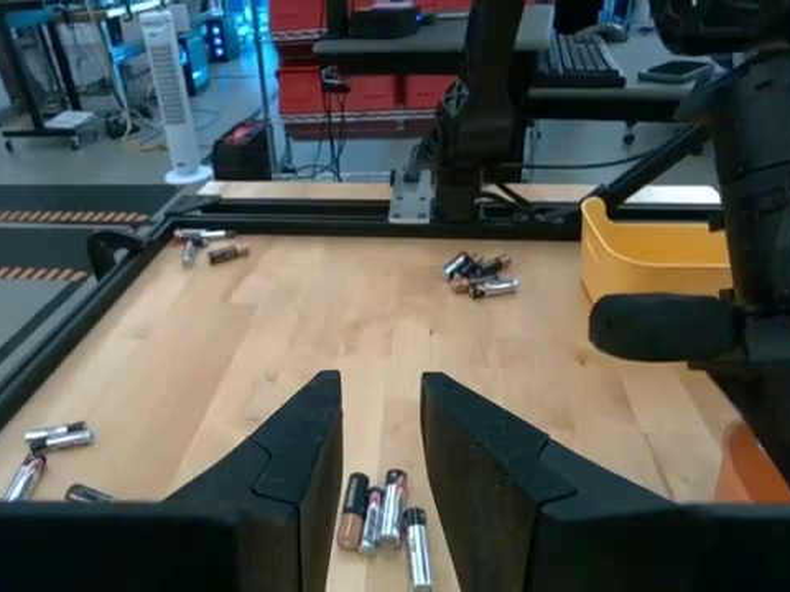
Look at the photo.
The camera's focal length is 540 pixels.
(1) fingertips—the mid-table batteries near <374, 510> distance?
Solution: The distance from the fingertips to the mid-table batteries near <374, 510> is 0.254 m.
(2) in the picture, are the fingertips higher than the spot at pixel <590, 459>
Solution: Yes.
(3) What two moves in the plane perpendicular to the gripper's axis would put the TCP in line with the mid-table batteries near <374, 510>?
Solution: In gripper coordinates, pointing the fingers straight at the mid-table batteries near <374, 510> calls for a shift of 0.010 m right and 0.184 m down.
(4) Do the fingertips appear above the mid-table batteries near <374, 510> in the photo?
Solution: Yes.
